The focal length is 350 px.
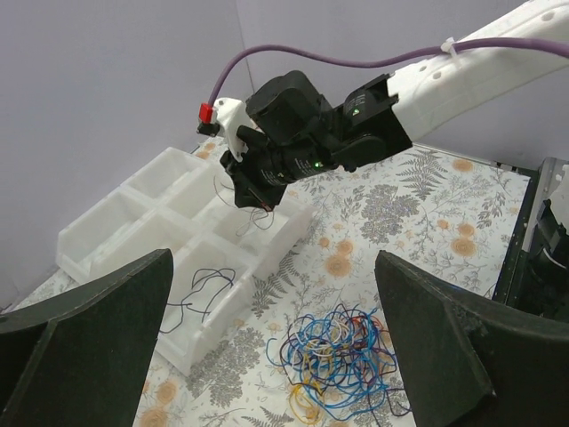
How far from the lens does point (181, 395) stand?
500mm

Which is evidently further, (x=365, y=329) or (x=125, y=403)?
(x=365, y=329)

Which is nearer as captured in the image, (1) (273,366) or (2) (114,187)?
(1) (273,366)

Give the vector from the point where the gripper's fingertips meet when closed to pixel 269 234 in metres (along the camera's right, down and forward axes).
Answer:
(-0.013, 0.016, 0.522)

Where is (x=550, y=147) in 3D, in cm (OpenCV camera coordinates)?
(55.0, -14.0, 69.2)

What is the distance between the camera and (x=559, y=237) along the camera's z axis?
1.471 ft

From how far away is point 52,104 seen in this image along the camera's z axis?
0.585 meters

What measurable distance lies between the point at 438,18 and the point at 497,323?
0.737 metres

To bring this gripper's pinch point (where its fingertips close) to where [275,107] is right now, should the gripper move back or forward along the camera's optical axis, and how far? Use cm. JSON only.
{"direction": "forward", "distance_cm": 20.6}

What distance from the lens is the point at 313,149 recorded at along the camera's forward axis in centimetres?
39.2

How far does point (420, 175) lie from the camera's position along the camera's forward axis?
728mm

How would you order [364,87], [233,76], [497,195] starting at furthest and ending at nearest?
[233,76]
[497,195]
[364,87]

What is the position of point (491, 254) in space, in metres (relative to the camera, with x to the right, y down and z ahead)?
(0.363, 0.065, 0.586)

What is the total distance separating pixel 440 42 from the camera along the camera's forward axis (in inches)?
26.27

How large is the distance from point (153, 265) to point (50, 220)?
64.5 cm

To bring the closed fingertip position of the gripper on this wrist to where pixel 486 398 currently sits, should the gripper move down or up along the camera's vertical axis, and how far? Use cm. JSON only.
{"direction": "down", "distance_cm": 2.0}

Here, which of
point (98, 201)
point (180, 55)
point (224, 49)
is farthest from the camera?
point (224, 49)

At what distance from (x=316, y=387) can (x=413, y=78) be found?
407mm

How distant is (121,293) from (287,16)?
33.65 inches

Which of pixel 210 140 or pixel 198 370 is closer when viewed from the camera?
pixel 198 370

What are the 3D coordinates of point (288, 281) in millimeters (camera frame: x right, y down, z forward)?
(19, 111, 601)

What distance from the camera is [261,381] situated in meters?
0.499

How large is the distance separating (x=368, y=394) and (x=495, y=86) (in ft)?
1.308

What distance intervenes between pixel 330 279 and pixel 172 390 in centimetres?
29.8

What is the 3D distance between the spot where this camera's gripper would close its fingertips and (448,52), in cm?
28.1

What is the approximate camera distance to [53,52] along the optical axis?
56.0 centimetres

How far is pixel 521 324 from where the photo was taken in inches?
2.87
